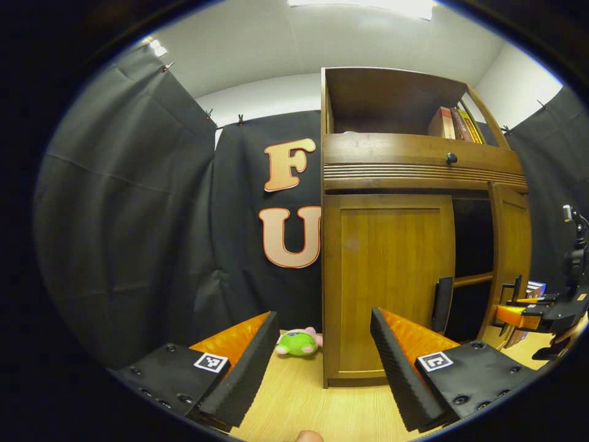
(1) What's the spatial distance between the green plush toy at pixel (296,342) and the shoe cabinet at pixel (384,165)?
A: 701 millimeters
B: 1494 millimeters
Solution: A
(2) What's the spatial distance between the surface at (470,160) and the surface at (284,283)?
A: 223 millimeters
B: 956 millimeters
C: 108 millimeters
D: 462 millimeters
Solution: B
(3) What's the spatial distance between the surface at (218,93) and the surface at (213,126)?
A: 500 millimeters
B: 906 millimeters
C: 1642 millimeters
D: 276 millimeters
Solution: B
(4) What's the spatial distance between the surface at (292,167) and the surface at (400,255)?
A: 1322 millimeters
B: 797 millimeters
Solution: B
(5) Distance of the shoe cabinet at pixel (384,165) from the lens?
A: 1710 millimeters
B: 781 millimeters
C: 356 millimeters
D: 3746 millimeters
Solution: C
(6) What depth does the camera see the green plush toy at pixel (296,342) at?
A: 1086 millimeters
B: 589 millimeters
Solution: B
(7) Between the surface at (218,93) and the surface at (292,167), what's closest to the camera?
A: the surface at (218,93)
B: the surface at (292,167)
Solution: B
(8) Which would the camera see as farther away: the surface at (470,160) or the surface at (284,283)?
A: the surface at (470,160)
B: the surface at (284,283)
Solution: B
